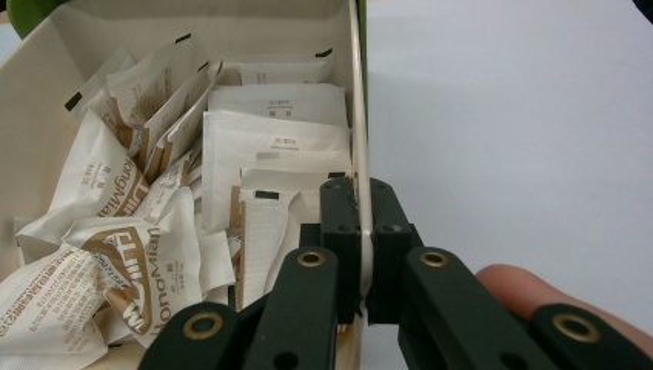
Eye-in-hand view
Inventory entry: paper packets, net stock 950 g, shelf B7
> Along the viewing direction, how far away is the sachets at x=270, y=145? Answer in cm. Digits only.
14.2
> The sachets at x=270, y=145 from point x=222, y=181, distance? Answer in cm. Digits only.
2.5
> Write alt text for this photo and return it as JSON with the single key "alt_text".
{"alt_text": "A black gripper holding the side of an off-white container full of white paper packets with brown printing"}
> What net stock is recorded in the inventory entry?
950 g
> Is point x=222, y=181 more remote from the camera than point x=521, y=154? Reply YES or NO.
NO.
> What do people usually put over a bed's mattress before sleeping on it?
A fitted sheet
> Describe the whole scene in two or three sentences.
A black gripper is closed around the side wall of an off-white container filled with small white paper packets printed in brown. To the right is a plain white surface, with part of a person's finger showing behind the gripper. Bits of green can be seen around the container's outside.
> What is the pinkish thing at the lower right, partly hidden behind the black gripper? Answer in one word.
Finger
